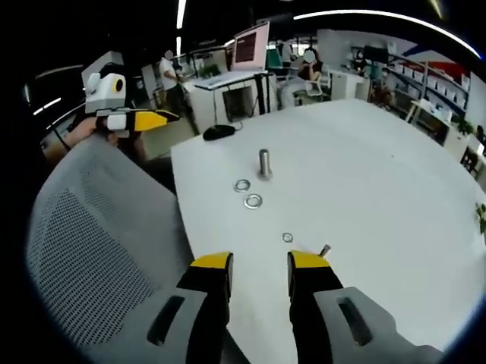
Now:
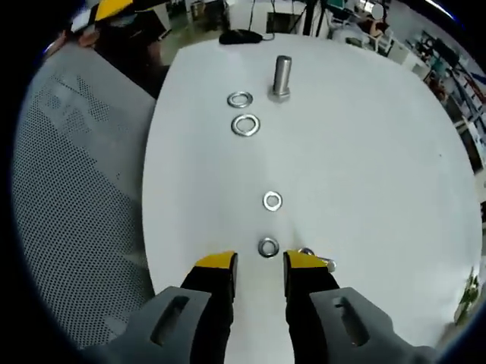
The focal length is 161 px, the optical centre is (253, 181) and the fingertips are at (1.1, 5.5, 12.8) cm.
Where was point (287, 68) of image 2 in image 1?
[267, 157]
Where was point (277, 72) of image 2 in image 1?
[261, 162]
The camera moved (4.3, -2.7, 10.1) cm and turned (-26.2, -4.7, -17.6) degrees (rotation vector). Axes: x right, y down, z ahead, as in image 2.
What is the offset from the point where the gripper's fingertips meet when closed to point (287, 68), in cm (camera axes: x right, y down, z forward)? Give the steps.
In image 1: (267, 157)
Lens distortion: too large to triangulate
Estimated depth ≈ 15.5 cm
Right of the camera ≈ 4.0 cm
Down from the camera ≈ -13.5 cm
From the fingertips = (right, down, depth) − fingertips = (4.0, -13.5, 15.5) − (1.1, 5.5, 12.8) = (2.9, -19.0, 2.7) cm
Between the fingers? no
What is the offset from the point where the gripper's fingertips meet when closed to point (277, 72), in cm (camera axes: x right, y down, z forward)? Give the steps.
In image 1: (261, 162)
Lens distortion: too large to triangulate
Estimated depth ≈ 16.5 cm
Right of the camera ≈ 3.0 cm
Down from the camera ≈ -13.6 cm
From the fingertips = (right, down, depth) − fingertips = (3.0, -13.6, 16.5) − (1.1, 5.5, 12.8) = (1.9, -19.1, 3.7) cm
Between the fingers? no
